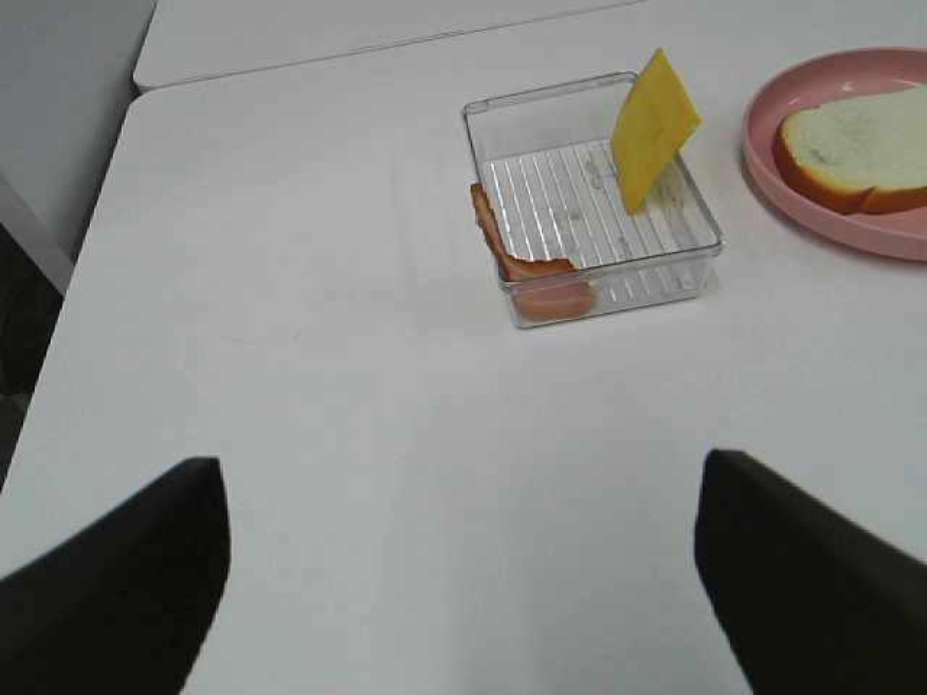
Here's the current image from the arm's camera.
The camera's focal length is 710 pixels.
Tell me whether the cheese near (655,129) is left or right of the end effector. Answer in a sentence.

The answer is right.

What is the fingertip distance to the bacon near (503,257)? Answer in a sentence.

It's 31.8 cm.

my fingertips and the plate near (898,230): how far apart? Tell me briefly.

40.7 cm.

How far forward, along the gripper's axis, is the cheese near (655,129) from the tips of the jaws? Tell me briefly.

About 39.4 cm.

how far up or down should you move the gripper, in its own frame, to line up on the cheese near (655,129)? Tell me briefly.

Around 1.8 cm up, I think.

